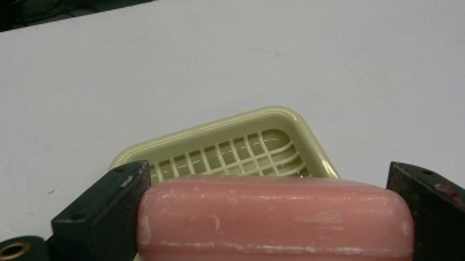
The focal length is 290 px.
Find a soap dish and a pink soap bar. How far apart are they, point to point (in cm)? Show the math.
Soap dish: at (259, 143), depth ~ 19.0 cm
Pink soap bar: at (237, 230), depth ~ 7.4 cm
Offset across the image ~ 3.2 cm
Depth offset = 19.0 - 7.4 = 11.6 cm
Distance = sqrt(offset across the image**2 + depth offset**2) = sqrt(3.2**2 + 11.6**2) = 12.0 cm
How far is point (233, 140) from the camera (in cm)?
18.8
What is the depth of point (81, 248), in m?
0.061
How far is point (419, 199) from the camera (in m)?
0.077
